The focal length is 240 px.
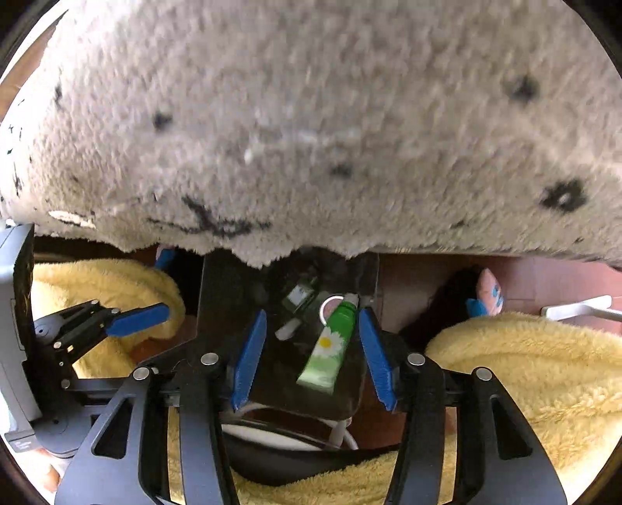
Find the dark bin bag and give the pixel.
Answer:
(221,295)

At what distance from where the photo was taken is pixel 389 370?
7.1 centimetres

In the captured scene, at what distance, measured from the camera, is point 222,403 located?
60 mm

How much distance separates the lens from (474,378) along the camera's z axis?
54 millimetres

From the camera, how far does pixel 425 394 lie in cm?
5.4

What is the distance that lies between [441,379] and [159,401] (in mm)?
89

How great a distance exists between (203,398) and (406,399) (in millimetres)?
59

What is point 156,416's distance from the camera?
0.05 metres

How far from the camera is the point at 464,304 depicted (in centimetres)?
33.6

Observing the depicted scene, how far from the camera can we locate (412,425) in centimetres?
4.5

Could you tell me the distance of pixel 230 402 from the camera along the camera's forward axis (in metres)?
0.06

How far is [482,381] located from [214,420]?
0.08 m

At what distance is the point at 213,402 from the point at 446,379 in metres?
0.07

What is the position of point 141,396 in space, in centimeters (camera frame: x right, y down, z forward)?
(-5.0, 4.1, 4.8)

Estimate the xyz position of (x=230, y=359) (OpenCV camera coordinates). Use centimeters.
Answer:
(-2.8, 3.6, 7.4)
